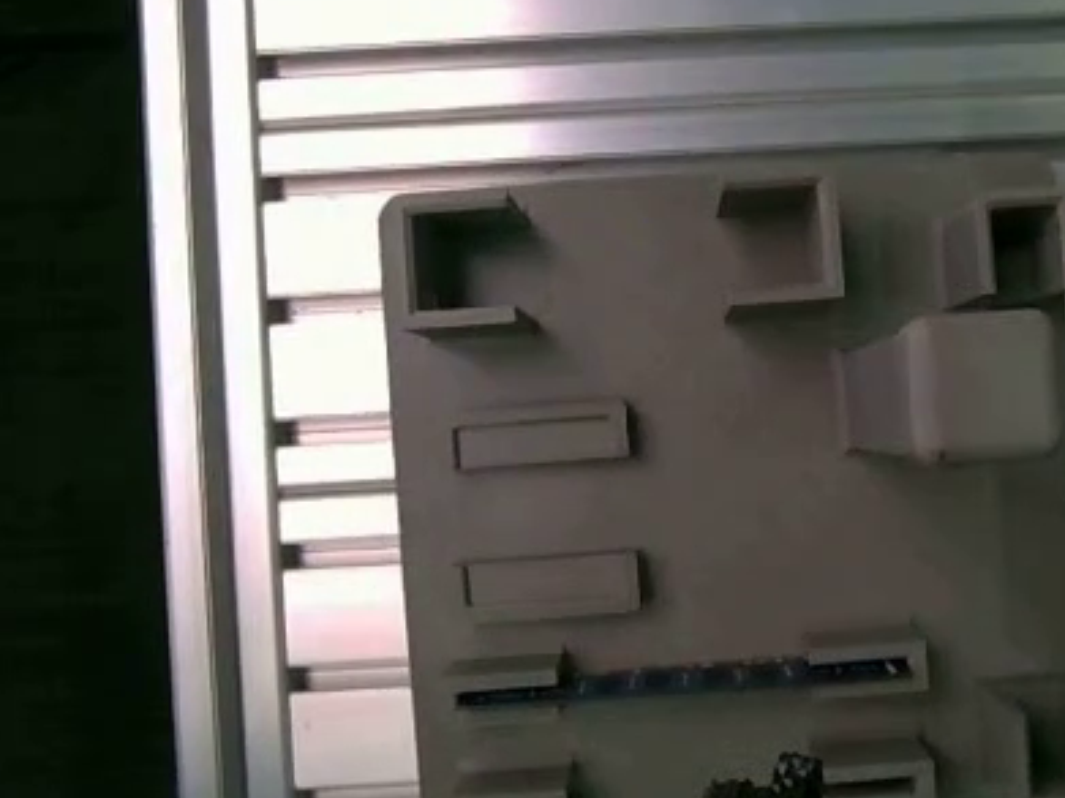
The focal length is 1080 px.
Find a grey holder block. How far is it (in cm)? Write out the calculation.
Location: (954, 390)
Edge pixels: (943, 317), (954, 461)
Size in the image = sqrt((954 - 943)^2 + (461 - 317)^2) = 144 px
Real size ≈ 2.8 cm
Depth = focal length * real size / size in the image = 1080 * 2.8 / 144 = 21.0 cm
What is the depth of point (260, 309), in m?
0.350
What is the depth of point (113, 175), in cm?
113.2
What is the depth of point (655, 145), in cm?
35.2
